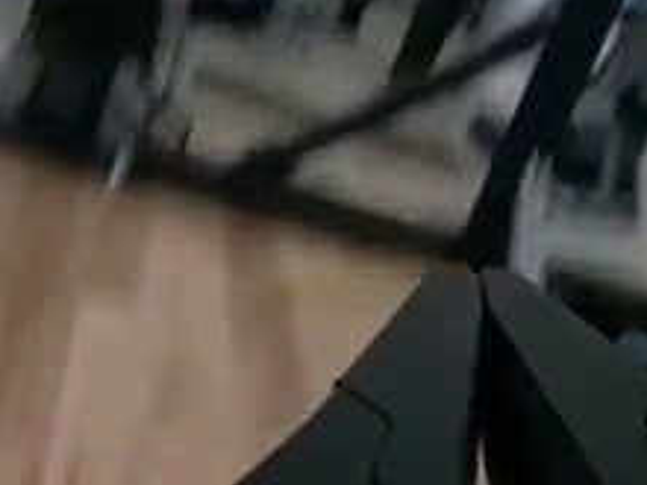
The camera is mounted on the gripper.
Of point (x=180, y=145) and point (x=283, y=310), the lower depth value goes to point (x=283, y=310).
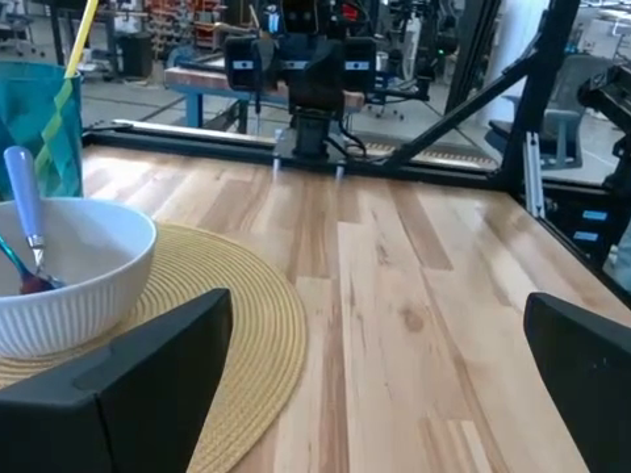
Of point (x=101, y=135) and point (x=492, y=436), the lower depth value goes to point (x=492, y=436).
